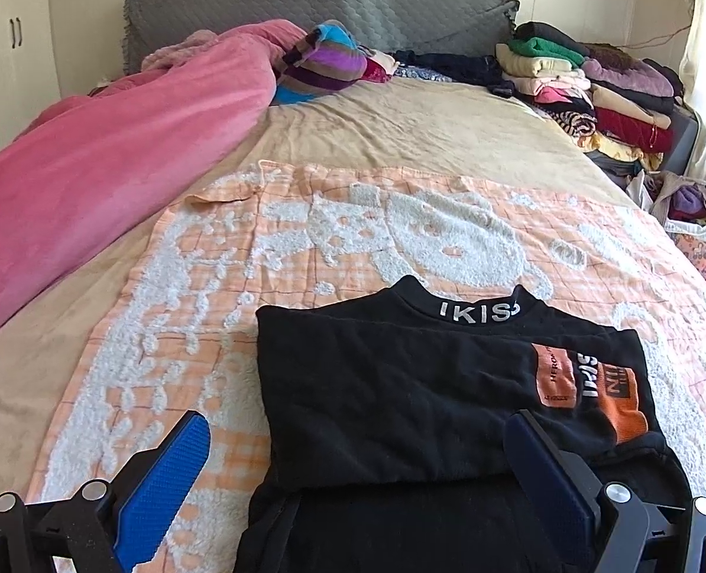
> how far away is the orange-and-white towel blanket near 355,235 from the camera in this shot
45.7cm
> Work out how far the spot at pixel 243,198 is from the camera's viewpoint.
52.0cm
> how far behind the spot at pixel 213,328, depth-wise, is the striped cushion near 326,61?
60.3cm
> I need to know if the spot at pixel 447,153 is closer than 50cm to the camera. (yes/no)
no
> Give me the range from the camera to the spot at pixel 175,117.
53.6cm
